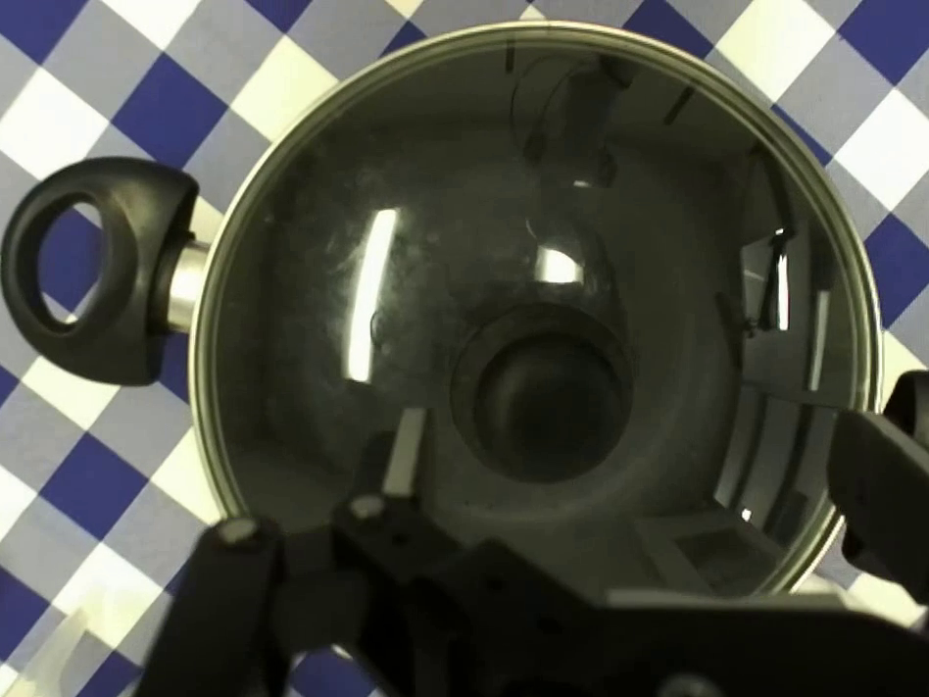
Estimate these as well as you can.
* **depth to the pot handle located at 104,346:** 0.268 m
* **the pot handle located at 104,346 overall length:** 0.081 m
